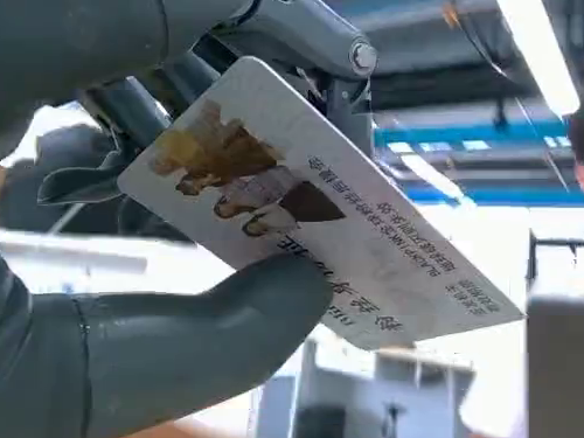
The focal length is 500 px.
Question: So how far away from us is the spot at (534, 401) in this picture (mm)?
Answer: around 236 millimeters

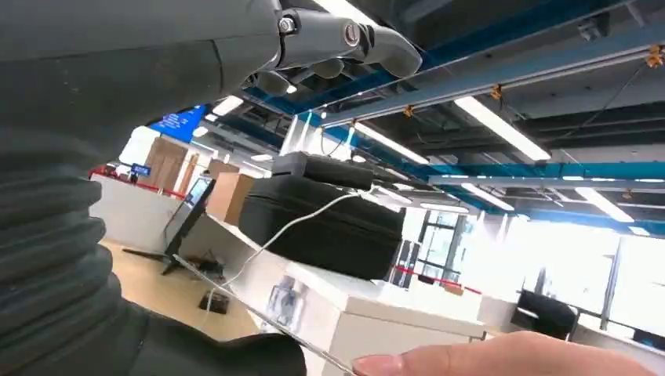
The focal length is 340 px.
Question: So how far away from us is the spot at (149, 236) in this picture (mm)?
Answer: around 1326 millimeters

